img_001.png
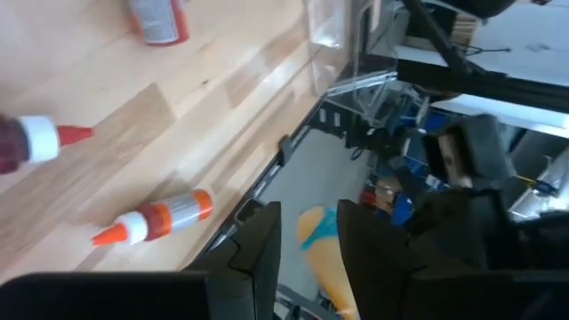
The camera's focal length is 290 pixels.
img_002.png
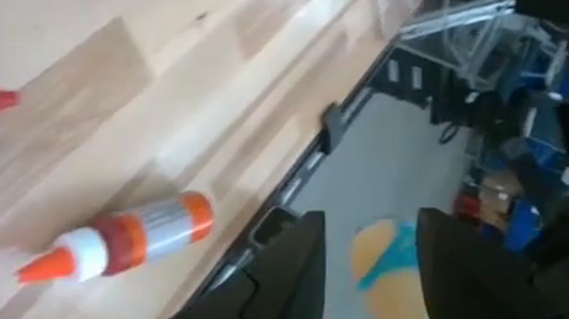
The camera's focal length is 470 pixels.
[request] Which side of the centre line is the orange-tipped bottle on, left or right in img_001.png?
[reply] left
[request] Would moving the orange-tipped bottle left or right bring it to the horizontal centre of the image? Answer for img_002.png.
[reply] right
